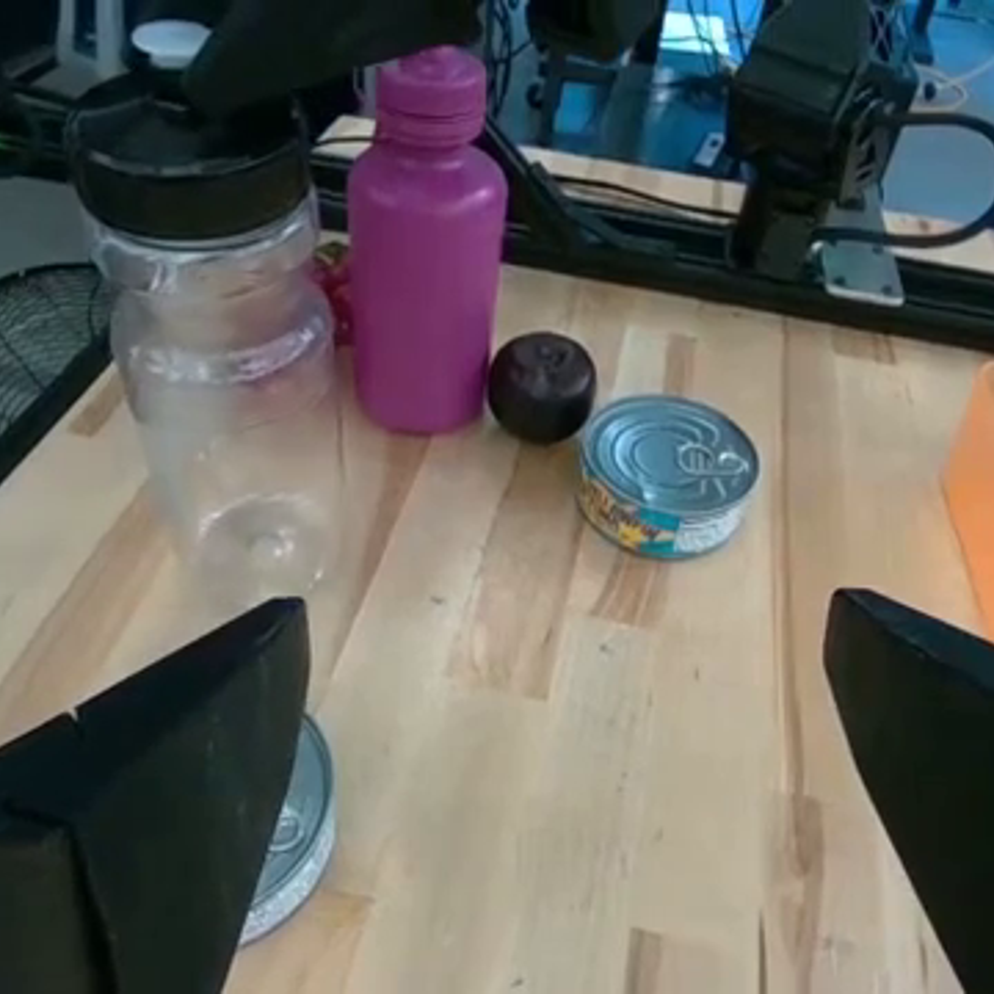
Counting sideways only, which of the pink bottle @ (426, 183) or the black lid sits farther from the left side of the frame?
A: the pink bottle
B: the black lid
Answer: A
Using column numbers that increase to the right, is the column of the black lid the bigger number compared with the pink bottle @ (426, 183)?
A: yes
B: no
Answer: B
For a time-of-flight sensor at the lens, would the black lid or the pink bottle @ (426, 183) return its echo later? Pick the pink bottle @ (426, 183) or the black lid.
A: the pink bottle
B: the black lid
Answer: A
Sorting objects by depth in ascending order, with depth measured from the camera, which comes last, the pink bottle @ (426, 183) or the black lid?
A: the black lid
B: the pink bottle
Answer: B
